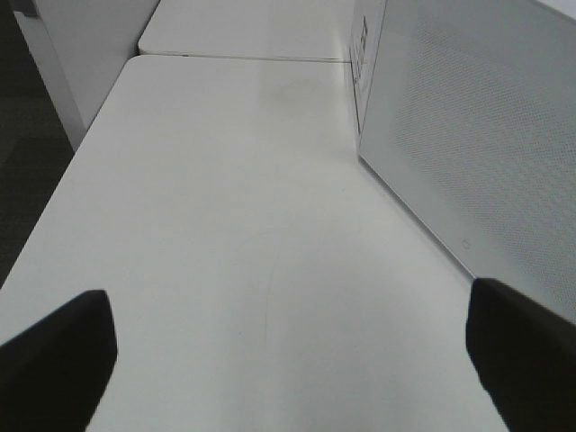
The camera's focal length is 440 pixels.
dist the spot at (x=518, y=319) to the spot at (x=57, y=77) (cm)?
56.4cm
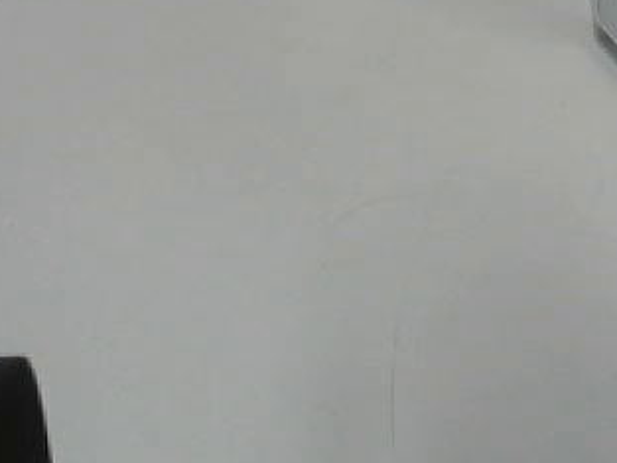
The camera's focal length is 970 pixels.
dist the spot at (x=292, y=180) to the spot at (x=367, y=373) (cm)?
11.2cm
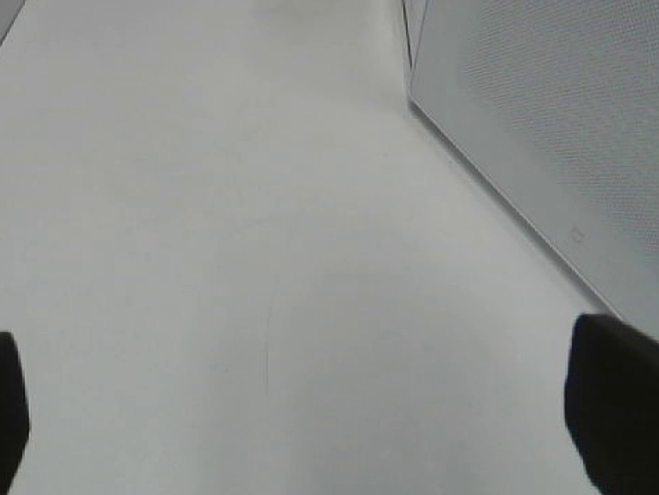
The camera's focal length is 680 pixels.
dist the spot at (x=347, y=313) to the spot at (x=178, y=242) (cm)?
12.0cm
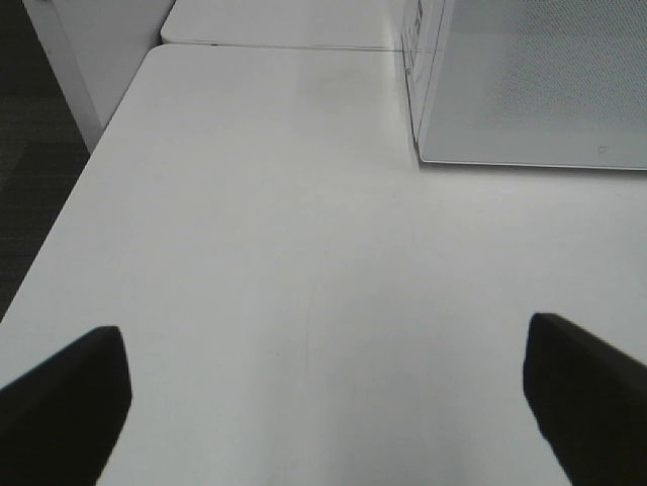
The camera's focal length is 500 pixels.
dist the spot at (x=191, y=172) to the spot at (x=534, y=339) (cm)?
45.6cm
